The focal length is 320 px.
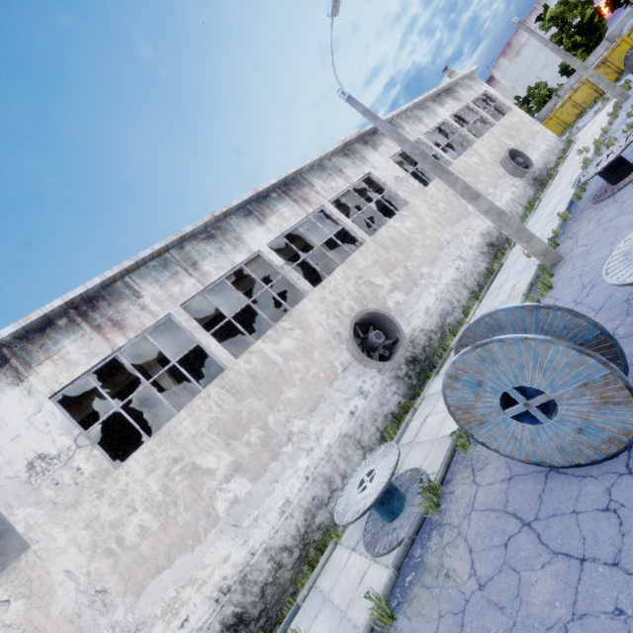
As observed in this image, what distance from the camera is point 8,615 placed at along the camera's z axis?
6.43 m

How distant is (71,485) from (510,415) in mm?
9529

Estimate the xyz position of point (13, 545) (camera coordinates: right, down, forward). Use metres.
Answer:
(-17.06, 12.89, 17.81)

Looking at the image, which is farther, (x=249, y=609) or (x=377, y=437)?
(x=377, y=437)

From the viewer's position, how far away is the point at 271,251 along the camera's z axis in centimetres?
1237

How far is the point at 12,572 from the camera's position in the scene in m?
6.71

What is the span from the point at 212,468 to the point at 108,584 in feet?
9.83

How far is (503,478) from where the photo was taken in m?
5.04

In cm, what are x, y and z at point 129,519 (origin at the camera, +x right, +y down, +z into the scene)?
(-451, 489, 762)

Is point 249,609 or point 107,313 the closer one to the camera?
point 249,609

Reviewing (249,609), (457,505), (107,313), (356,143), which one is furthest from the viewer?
(356,143)

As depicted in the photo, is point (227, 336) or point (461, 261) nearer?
point (461, 261)

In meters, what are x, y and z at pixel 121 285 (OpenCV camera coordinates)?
(-6.23, -0.99, 10.10)

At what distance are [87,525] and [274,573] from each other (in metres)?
4.59

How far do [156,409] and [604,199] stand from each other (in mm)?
27188

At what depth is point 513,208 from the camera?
1880 cm

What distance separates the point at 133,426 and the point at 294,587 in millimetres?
18545

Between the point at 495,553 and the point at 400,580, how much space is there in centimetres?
192

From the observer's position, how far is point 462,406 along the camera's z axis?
15.0ft

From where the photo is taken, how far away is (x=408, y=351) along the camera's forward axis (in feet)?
39.7

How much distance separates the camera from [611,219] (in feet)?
29.0

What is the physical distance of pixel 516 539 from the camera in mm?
4082

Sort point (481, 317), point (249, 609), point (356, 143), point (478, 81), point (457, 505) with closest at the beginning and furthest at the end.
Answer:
point (481, 317) < point (457, 505) < point (249, 609) < point (356, 143) < point (478, 81)
